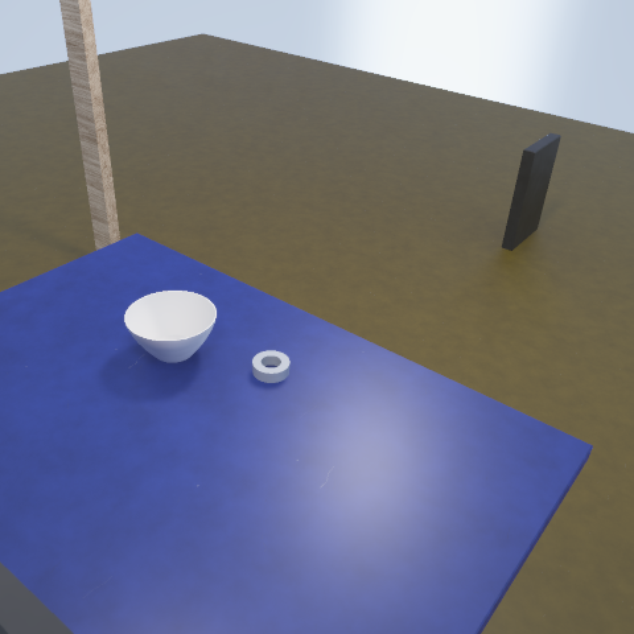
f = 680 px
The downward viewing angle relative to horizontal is 34 degrees.
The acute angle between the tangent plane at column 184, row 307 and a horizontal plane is 64 degrees.
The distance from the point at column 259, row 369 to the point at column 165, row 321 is 19.9 cm.
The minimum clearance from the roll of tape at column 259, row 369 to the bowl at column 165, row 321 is 8.0 cm.
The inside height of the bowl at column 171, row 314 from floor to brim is 6.6 cm.
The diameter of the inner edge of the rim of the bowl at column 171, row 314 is 14.1 cm.
